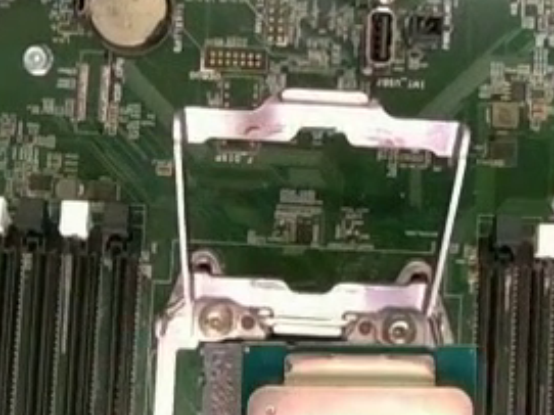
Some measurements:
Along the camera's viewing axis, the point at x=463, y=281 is 21.2 centimetres out.
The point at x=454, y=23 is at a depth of 21.1 centimetres.
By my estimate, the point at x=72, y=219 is 19.7 centimetres from the camera.
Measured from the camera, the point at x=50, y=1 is 21.3 centimetres away.
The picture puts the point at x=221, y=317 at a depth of 20.9 centimetres.
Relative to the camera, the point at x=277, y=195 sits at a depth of 21.3 centimetres.
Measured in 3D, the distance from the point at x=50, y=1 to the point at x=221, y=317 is 9.4 centimetres.
